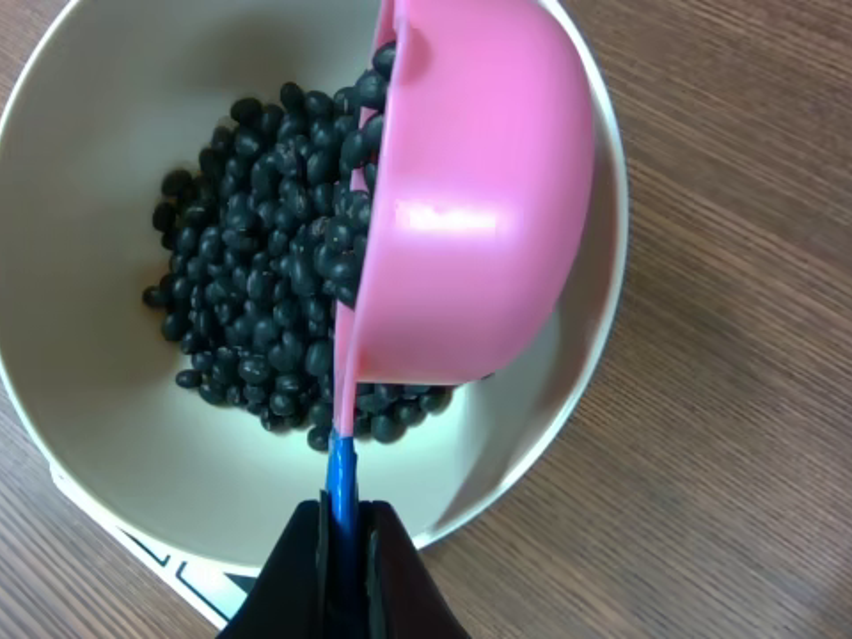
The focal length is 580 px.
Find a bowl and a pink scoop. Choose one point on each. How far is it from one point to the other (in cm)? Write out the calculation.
Bowl: at (142, 64), depth: about 17.8 cm
Pink scoop: at (485, 169), depth: about 8.2 cm
Offset in the image plane: about 10.1 cm
Depth offset = 17.8 - 8.2 = 9.6 cm
Straight-line distance = sqrt(offset in the image plane^2 + depth offset^2) = sqrt(10.1^2 + 9.6^2) = 13.9 cm
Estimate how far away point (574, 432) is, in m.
0.214
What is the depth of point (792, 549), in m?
0.195
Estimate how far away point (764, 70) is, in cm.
20.0
